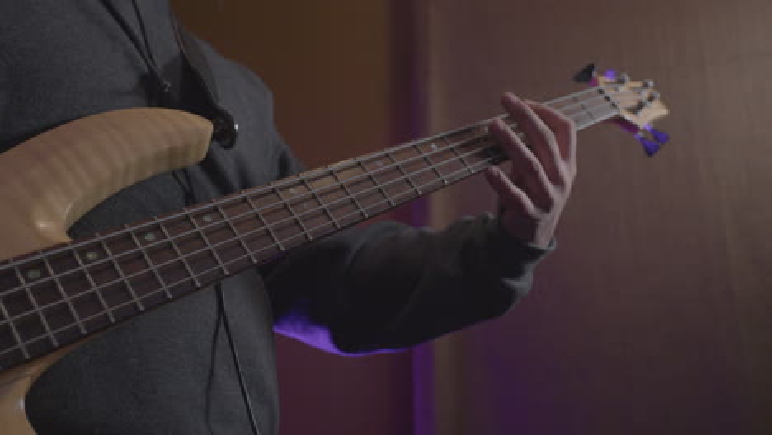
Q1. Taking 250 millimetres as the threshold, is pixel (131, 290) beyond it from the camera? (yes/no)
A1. Yes

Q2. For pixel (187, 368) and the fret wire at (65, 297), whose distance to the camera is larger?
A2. Pixel (187, 368) is further away.

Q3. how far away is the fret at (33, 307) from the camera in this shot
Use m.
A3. Depth: 0.385 metres.

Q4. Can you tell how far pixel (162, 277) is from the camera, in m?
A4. The depth is 0.429 metres.

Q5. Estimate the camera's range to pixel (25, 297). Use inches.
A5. I'd estimate 15.2 inches.

